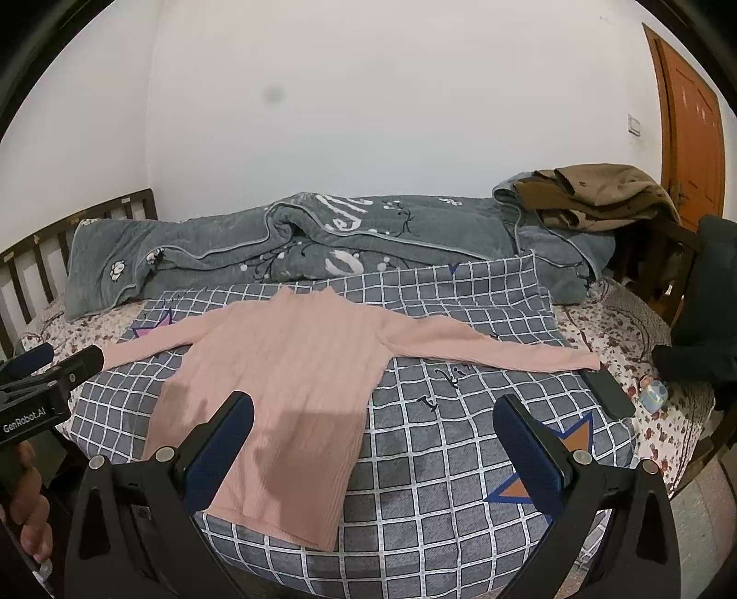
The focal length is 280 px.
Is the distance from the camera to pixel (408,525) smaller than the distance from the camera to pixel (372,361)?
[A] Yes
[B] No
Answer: A
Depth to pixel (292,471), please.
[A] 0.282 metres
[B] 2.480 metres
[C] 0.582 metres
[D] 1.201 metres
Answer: A
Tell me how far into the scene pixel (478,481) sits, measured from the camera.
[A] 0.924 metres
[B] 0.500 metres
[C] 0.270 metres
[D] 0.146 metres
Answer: C
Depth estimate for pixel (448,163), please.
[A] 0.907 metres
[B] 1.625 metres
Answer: A
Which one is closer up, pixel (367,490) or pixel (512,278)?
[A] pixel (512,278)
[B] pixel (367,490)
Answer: B
